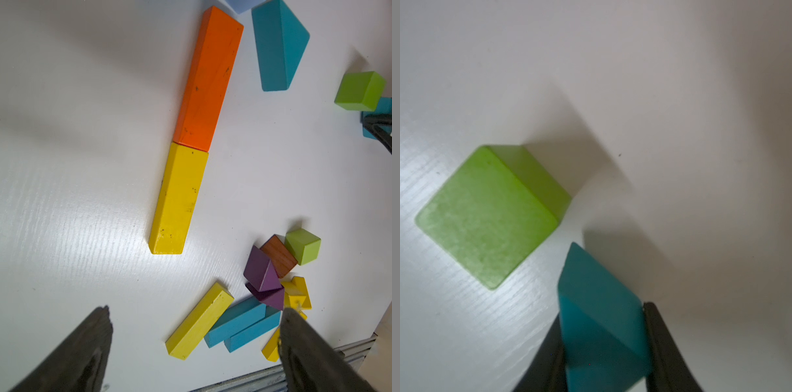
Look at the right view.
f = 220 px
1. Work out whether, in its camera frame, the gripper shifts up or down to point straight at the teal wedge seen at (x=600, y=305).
Up
